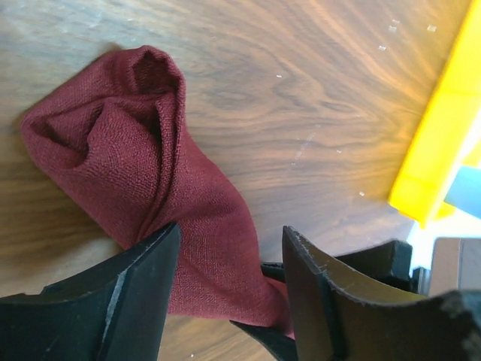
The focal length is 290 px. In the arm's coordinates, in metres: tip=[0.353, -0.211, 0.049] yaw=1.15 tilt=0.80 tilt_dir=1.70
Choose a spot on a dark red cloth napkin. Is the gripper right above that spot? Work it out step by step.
Dark red cloth napkin: pixel (109, 137)
Going straight down, the gripper lands at: (213, 220)
Offset right in the image: about -0.042 m
Offset up in the image: about 0.053 m
Image right, in the arm's axes = (cos(yaw), sin(yaw)) = (cos(1.15), sin(1.15)) = (0.408, 0.913)
Image up, in the arm's axes = (-sin(yaw), cos(yaw)) = (-0.913, 0.408)
Move = offset right * image right + offset up * image up = -0.042 * (0.408, 0.913) + 0.053 * (-0.913, 0.408) = (-0.066, -0.017) m
New position = tip + move = (0.353, -0.211) + (-0.066, -0.017) = (0.287, -0.228) m
Length of the move = sqrt((-0.066)^2 + (-0.017)^2) = 0.068 m
Lined up (within 0.02 m)? 0.068 >= 0.02, so no
